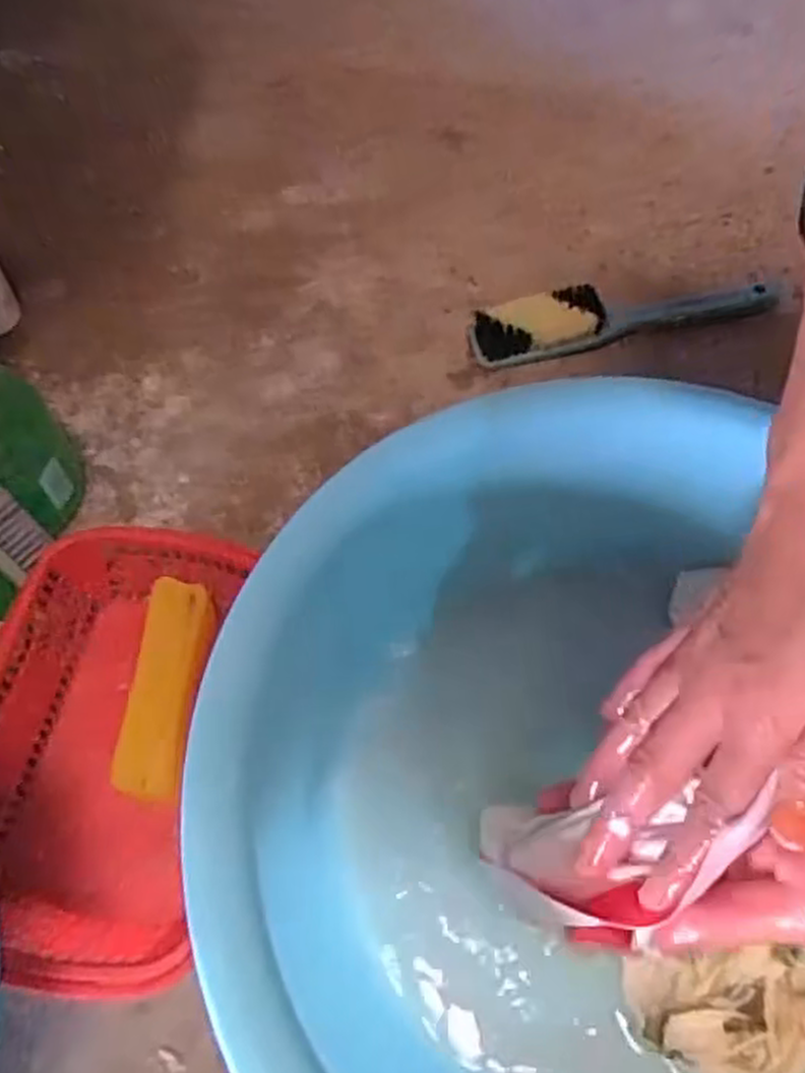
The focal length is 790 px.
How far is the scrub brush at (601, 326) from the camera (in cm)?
55.8
